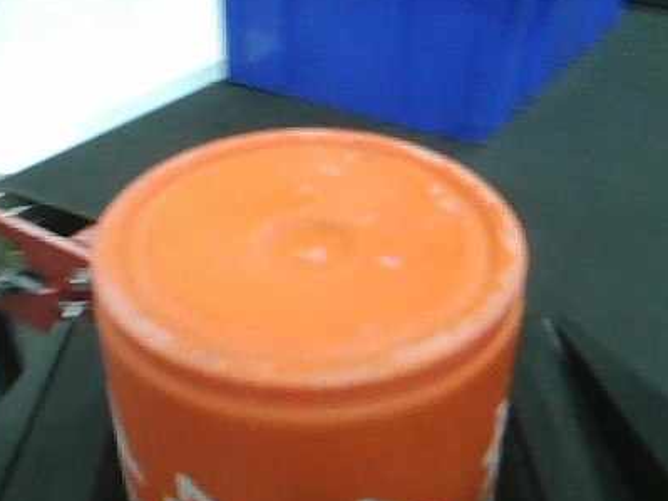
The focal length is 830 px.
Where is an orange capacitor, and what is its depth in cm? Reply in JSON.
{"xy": [308, 329], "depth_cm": 7.6}
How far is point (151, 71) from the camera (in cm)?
102.2
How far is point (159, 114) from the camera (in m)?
0.875
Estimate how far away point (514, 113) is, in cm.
87.6
